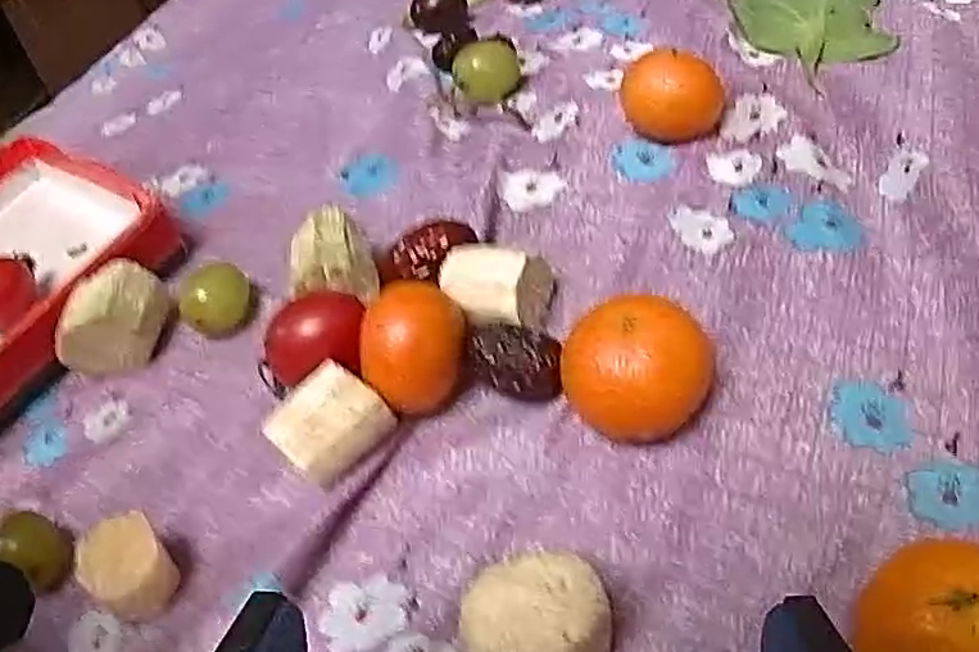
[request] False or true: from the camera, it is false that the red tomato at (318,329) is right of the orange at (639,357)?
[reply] True
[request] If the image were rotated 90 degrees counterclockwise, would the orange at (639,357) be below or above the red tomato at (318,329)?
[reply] Above
